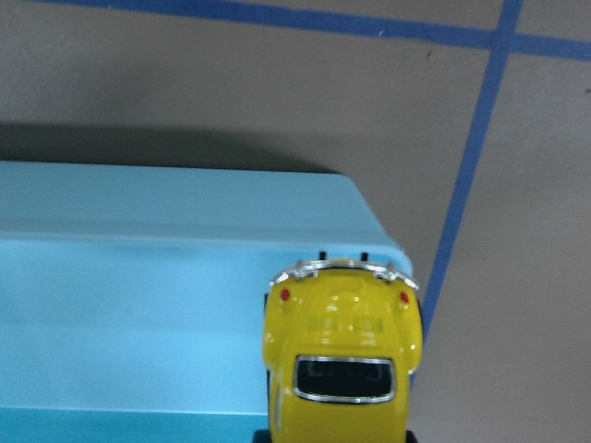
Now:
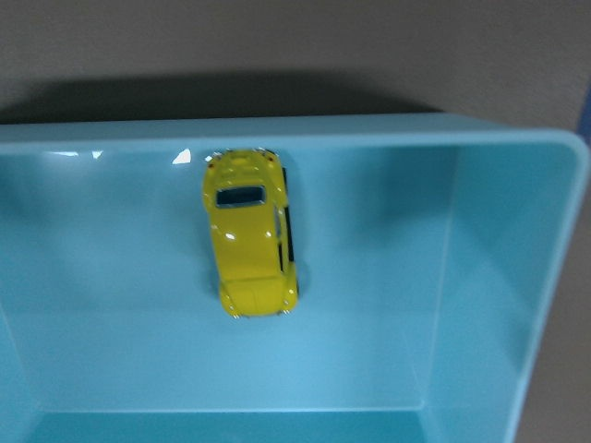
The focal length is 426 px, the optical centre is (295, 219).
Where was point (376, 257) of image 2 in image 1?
hidden
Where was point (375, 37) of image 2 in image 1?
[276, 103]
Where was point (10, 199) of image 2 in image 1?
out of view
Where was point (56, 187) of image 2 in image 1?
out of view
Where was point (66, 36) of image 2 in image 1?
out of view
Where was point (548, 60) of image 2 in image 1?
[430, 137]
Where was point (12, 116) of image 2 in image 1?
out of view
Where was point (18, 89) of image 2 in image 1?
out of view
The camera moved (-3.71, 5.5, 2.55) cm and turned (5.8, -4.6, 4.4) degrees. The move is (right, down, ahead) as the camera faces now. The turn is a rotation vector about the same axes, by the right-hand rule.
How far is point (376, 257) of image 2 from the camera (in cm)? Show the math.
In image 1: hidden, so can't triangulate
Depth by eye: about 27.1 cm
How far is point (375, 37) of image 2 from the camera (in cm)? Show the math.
In image 1: (276, 103)
Lens distortion: small
Corrected for the turn = (276, 103) rotated by (-5.8, 4.6, -4.4) degrees = (303, 149)
Parallax in y = 149 - 37 = 112 px
Pixels from centre = 149 - 219 = -70 px
Depth = (focal length * move down - pixels from centre * move ahead) / parallax = (426 * 5.5 - (-70) * 2.55) / 112 = (2343 - (-178.5)) / 112 = 2521.5 / 112 = 22.5 cm
